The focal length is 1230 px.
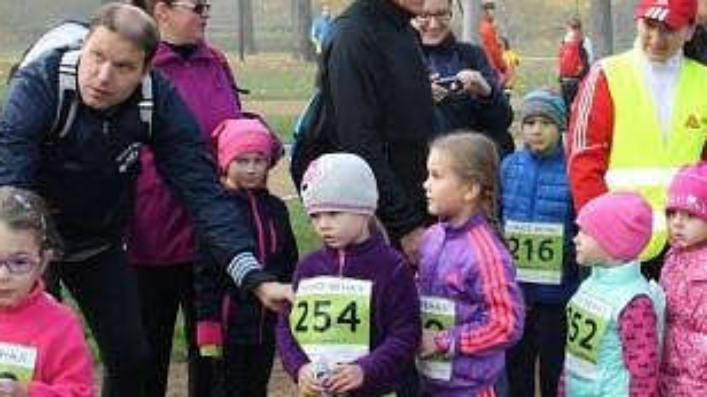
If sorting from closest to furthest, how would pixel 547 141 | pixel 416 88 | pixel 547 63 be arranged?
pixel 416 88
pixel 547 141
pixel 547 63

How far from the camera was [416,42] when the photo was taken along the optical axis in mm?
4449

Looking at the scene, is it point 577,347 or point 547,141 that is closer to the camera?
point 577,347

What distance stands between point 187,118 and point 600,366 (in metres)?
1.59

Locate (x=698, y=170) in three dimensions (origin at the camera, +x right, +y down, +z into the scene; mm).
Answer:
(1164, -94, 4143)

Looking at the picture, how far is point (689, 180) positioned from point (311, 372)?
1436 millimetres

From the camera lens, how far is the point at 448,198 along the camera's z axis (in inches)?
153

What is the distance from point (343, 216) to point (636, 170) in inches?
54.8

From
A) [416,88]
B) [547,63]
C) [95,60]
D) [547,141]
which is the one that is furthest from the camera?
[547,63]

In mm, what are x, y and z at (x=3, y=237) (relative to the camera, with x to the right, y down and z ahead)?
(-940, 104, 3297)

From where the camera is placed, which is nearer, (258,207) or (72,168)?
(72,168)

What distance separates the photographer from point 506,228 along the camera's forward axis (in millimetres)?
5288

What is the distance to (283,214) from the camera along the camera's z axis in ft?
15.7

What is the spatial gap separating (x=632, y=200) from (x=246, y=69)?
27.9 m

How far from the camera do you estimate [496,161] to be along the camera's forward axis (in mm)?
4013

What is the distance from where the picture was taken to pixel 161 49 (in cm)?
495

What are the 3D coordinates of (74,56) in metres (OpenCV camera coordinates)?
(-0.86, -0.44, 3.75)

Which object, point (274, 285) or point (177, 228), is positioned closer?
point (274, 285)

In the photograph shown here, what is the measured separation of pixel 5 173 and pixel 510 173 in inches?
94.9

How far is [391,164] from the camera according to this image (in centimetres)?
443

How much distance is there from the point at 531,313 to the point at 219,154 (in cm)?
157

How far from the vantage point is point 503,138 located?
5939 mm

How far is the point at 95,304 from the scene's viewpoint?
4.08 meters
